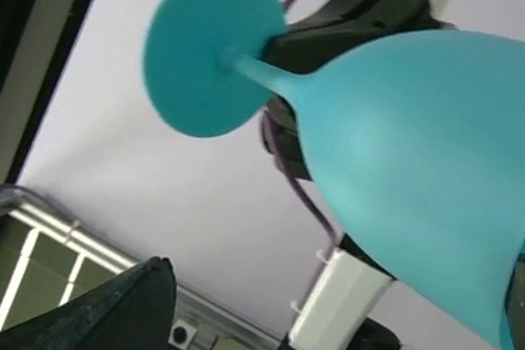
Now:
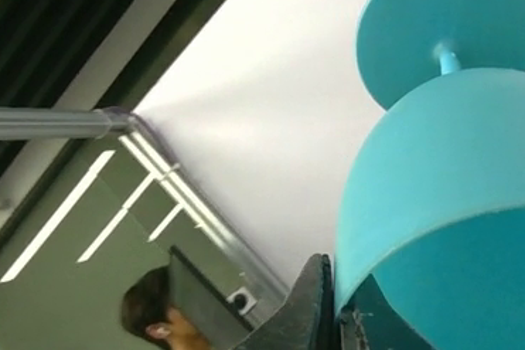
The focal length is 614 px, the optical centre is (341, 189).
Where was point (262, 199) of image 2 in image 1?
[171, 228]
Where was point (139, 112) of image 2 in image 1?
[23, 182]
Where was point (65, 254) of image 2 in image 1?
hidden
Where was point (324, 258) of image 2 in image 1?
moved
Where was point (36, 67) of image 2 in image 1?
out of view
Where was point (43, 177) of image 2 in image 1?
out of view
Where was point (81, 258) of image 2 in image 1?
hidden
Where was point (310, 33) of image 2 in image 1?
hidden
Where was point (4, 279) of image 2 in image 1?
out of view
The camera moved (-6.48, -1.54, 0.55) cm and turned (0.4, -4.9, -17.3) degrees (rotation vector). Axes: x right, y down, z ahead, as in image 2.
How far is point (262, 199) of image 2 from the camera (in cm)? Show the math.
In image 1: (171, 228)
Lens distortion: small
Without the rotation = (171, 228) rotated by (-0.4, 4.9, 17.3) degrees = (221, 188)
Disparity in x = 221 − 262 = -41 px
Pixels from centre = 221 − 341 = -120 px
Depth = (focal length × move right − pixels from centre × move ahead) ÷ disparity = (614 × (-6.48) − (-120) × 0.55) ÷ (-41) = (-3978.72 − (-66)) ÷ (-41) = -3912.72 ÷ (-41) = 95.4 cm
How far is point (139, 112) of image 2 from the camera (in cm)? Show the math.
In image 1: (23, 182)
Lens distortion: small
Without the rotation = (23, 182) rotated by (-0.4, 4.9, 17.3) degrees = (101, 103)
Disparity in x = 101 − 139 = -38 px
Pixels from centre = 101 − 341 = -240 px
Depth = (focal length × move right − pixels from centre × move ahead) ÷ disparity = (614 × (-6.48) − (-240) × 0.55) ÷ (-38) = (-3978.72 − (-132)) ÷ (-38) = -3846.72 ÷ (-38) = 101.2 cm
